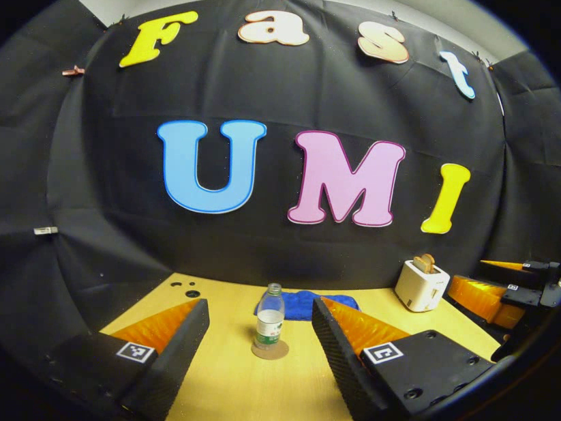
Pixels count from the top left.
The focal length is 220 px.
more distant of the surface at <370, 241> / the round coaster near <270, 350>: the surface at <370, 241>
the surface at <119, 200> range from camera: 65 cm
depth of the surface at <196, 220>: 68 cm
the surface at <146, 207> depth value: 66 cm
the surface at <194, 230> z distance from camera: 69 cm
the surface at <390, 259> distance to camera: 74 cm
